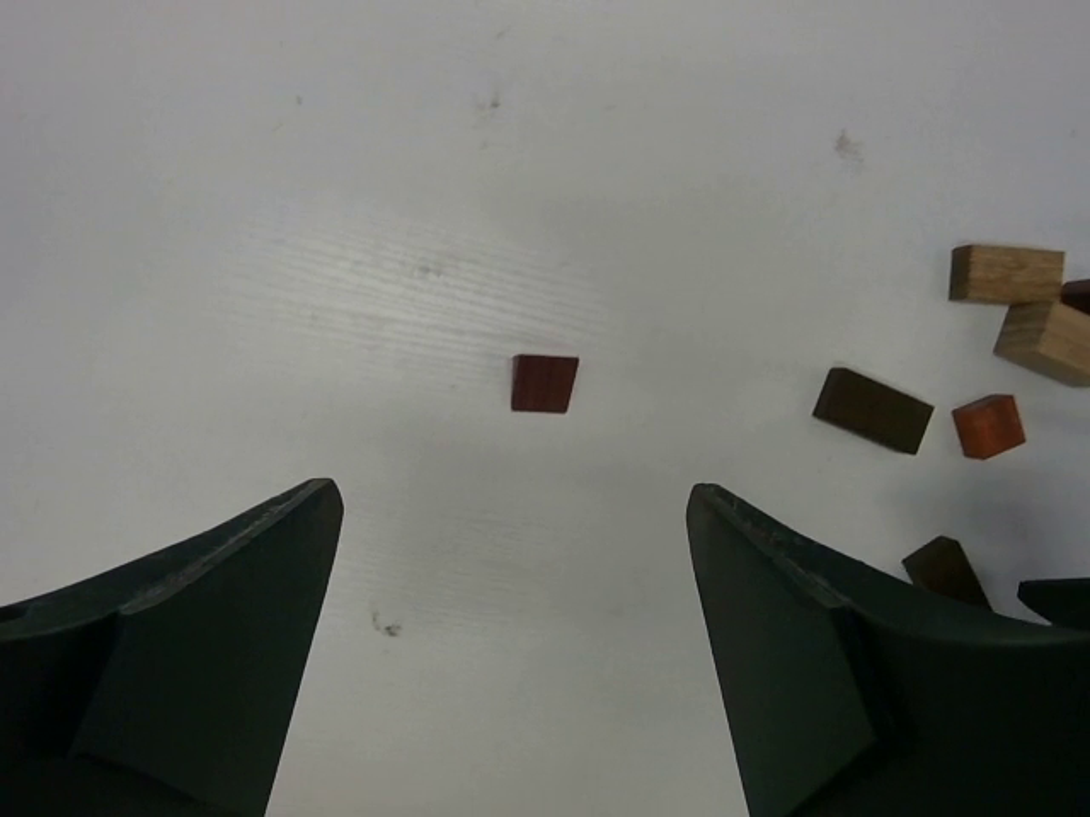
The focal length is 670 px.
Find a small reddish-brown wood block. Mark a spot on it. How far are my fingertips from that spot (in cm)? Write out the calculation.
Where the fingertips would meet: pixel (513, 495), depth ≈ 14.9 cm
Small reddish-brown wood block: pixel (990, 424), depth ≈ 36.8 cm
Forward = object depth - fingertip depth = 36.8 - 14.9 = 21.9 cm
Right of the fingertips ≈ 25.8 cm
Down from the fingertips ≈ -1.4 cm
Distance = √(forward² + right² + down²) = √(21.9² + 25.8² + (-1.4)²) = 33.9 cm
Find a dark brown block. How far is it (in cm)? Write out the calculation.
Location: (857, 404)
Edges: (823, 390), (924, 431)
Apparent size = √((924 - 823)² + (431 - 390)²) = 109 px
Real size ≈ 6.2 cm
Distance = focal length × real size / apparent size = 670 × 6.2 / 109 = 38.1 cm
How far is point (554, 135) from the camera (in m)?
0.339
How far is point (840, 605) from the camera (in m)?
0.080
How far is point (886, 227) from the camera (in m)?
0.367
